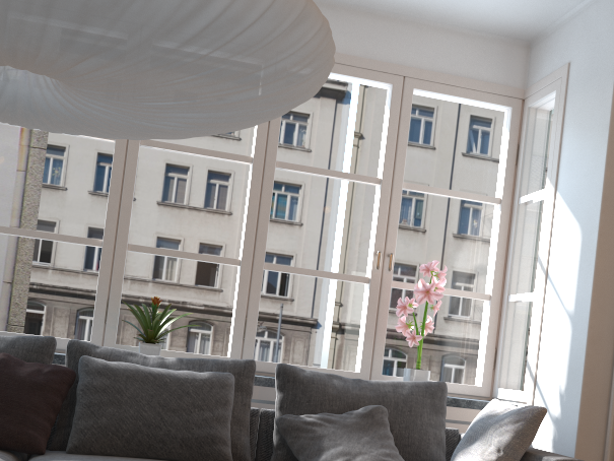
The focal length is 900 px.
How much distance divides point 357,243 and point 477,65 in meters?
50.7

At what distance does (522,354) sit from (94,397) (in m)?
26.9

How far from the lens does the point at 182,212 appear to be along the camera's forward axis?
59.5m

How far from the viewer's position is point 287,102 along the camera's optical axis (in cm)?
228

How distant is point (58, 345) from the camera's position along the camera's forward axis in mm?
4363

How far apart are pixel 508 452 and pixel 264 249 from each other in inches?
69.5

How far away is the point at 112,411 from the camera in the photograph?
140 inches

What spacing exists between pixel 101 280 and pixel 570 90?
8.16 feet

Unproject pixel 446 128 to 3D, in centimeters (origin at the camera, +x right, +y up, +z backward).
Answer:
(850, 616, -5574)

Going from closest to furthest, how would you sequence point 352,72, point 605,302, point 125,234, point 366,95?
point 605,302
point 125,234
point 352,72
point 366,95

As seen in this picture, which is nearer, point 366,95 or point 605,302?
point 605,302

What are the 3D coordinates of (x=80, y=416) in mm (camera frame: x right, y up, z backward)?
(-900, -739, -3528)

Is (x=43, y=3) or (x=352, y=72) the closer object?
(x=43, y=3)

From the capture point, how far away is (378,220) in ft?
15.7

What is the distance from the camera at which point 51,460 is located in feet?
10.6

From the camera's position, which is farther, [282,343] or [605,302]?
[282,343]

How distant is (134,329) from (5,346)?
55.9 meters

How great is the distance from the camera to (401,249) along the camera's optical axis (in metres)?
55.1

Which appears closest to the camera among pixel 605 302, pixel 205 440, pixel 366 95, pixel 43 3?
pixel 43 3

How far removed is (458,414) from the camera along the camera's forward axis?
4408 millimetres

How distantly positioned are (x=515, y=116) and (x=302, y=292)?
53045 millimetres

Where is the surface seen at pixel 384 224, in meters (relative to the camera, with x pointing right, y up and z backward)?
(0.41, 0.03, -4.78)

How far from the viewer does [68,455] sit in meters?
3.41
